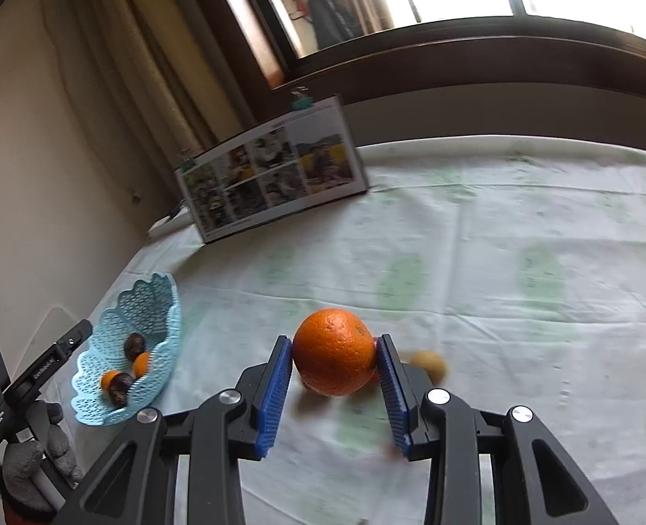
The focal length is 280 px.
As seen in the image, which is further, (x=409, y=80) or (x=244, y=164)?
(x=409, y=80)

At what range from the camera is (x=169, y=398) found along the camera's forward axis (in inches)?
9.39

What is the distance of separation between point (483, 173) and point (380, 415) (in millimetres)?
306

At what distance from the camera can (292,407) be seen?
189 millimetres

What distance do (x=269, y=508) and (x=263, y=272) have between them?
251 mm

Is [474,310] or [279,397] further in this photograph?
[474,310]

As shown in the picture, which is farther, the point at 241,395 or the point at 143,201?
the point at 143,201

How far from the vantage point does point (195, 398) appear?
22.8 cm

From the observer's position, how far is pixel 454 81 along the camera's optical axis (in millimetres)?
508

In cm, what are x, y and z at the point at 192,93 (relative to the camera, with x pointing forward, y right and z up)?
(67.5, -39.5, 50.6)

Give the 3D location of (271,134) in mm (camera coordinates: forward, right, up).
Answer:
(367, -74, 181)

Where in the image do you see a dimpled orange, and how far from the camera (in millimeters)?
(335, 359), 107 millimeters

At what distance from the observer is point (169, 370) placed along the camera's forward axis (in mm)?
239

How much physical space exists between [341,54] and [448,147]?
54.4 centimetres

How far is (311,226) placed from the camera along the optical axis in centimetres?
36.6

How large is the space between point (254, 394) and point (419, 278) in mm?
187

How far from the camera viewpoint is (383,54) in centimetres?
53.4

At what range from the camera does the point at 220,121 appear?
29.61 inches
